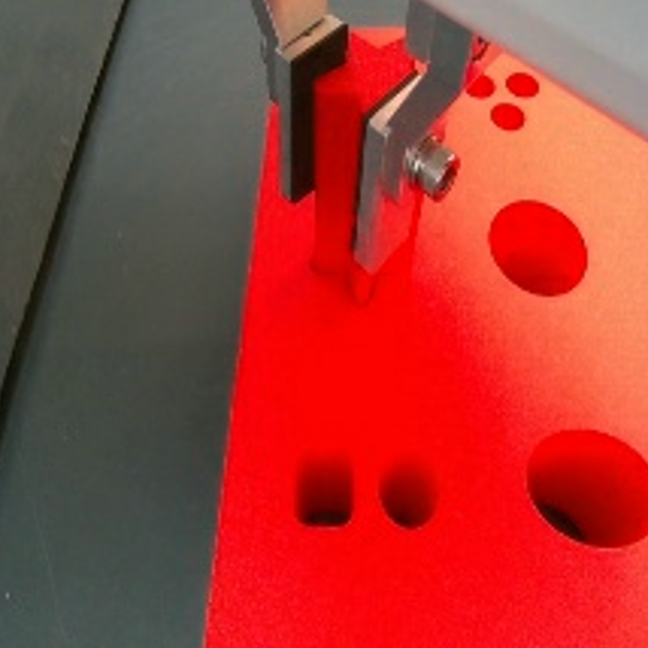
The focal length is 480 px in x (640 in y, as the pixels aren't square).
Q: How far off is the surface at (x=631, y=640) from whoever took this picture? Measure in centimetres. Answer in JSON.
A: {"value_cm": 12.7}
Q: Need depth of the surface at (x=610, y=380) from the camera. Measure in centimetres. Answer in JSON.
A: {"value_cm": 15.8}
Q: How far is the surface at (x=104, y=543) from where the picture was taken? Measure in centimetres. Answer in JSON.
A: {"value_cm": 19.1}
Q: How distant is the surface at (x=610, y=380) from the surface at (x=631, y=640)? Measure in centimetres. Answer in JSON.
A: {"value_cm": 5.9}
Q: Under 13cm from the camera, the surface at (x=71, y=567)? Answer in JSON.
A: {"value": false}
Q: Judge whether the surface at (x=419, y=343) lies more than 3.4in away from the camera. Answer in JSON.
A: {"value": true}
